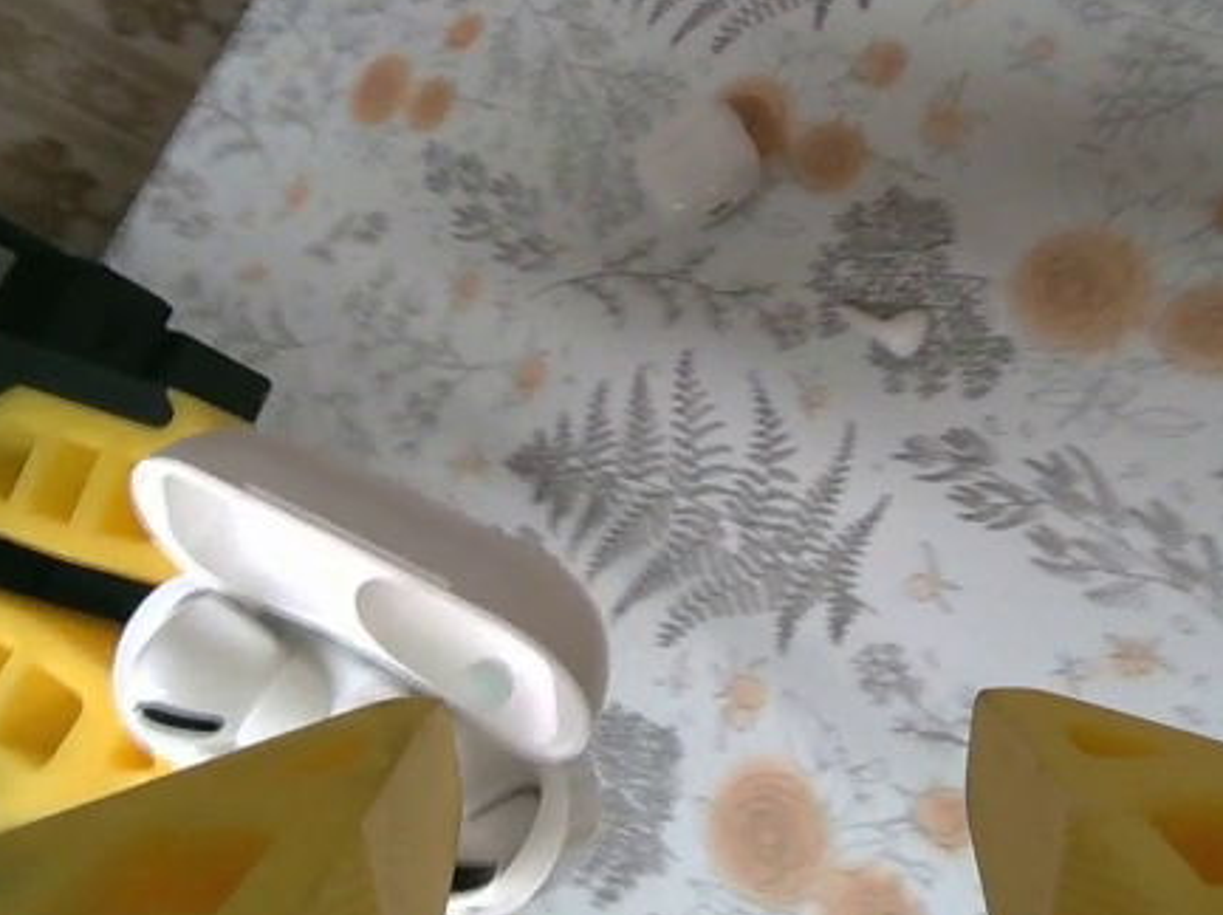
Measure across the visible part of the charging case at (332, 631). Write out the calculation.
Physical size ≈ 6.2 cm
Opposite edges: (136, 508), (595, 797)
Apparent size = √((595 - 136)² + (797 - 508)²) = 542 px
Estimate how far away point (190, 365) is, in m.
0.208
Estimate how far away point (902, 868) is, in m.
0.318
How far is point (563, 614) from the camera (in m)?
0.111
